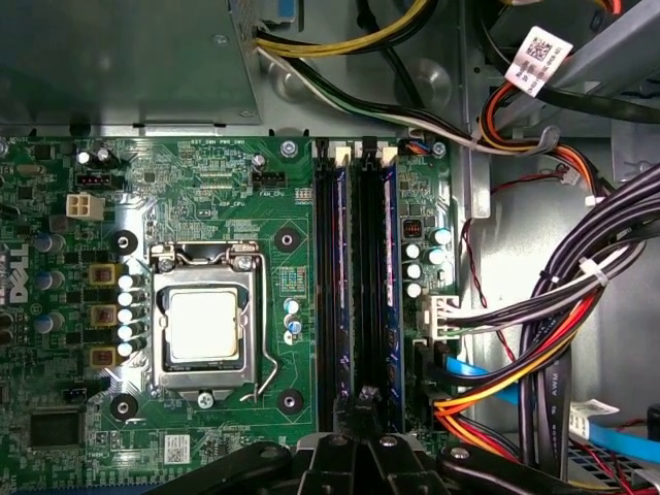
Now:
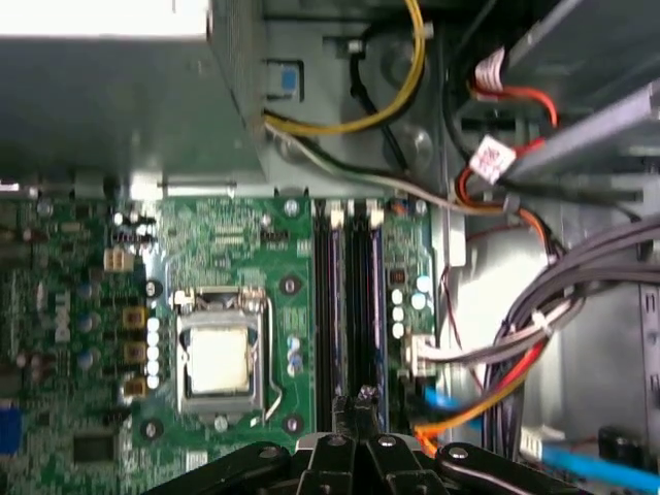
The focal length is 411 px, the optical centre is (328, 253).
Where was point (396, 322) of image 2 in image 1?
[412, 281]
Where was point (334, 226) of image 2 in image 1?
[339, 166]
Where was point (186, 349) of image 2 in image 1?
[164, 312]
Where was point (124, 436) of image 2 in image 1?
[91, 415]
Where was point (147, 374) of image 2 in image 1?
[119, 342]
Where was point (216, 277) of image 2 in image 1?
[200, 230]
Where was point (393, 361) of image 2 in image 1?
[408, 328]
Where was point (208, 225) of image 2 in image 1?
[192, 168]
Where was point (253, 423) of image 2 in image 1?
[243, 399]
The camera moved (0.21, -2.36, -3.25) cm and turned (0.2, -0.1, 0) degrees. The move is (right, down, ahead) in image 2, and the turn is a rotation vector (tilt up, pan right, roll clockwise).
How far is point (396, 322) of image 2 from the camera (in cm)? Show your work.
Same point in image 1: (412, 281)
Lens distortion: small
With the camera's turn undone = (412, 281) rotated by (-0.2, 0.1, 0) degrees = (413, 282)
Disparity in y = 282 - 322 = -40 px
Pixels from centre = 282 - 253 = 29 px
Depth = (focal length × move down - pixels from centre × move ahead) / disparity = (411 × (-2.36) - 29 × (-3.25)) / (-40) = (-969.96 - (-94.25)) / (-40) = -875.71 / (-40) = 21.9 cm
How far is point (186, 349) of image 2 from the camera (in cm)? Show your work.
Same point in image 1: (164, 312)
Lens distortion: small
With the camera's turn undone = (164, 312) rotated by (-0.2, 0.1, 0) degrees = (165, 313)
Disparity in y = 313 - 349 = -36 px
Pixels from centre = 313 - 253 = 60 px
Depth = (focal length × move down - pixels from centre × move ahead) / disparity = (411 × (-2.36) - 60 × (-3.25)) / (-36) = (-969.96 - (-195)) / (-36) = -774.96 / (-36) = 21.5 cm
